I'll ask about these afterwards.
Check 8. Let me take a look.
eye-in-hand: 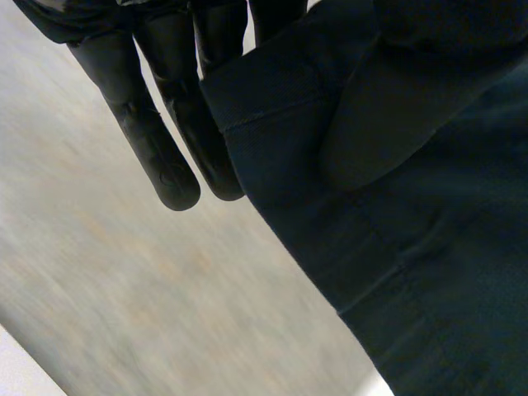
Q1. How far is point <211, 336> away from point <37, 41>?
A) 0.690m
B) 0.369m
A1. A

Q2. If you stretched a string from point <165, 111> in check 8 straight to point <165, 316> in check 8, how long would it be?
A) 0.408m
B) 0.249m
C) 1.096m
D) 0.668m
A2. A

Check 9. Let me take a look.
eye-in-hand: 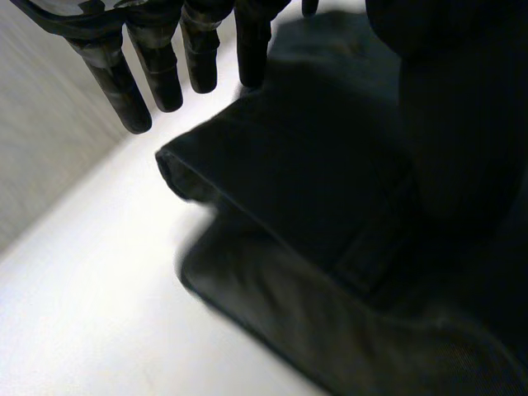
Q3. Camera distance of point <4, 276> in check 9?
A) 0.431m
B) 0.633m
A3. A

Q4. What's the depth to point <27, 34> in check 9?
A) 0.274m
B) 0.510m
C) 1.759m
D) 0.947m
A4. B

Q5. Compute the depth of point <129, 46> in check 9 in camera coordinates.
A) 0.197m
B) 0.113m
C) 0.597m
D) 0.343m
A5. C

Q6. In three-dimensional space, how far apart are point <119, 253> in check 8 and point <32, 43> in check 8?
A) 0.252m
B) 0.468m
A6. B

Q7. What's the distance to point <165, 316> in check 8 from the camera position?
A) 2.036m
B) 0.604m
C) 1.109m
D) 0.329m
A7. B

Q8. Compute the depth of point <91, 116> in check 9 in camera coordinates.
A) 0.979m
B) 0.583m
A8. B

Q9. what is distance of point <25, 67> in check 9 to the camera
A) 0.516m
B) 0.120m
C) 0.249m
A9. A

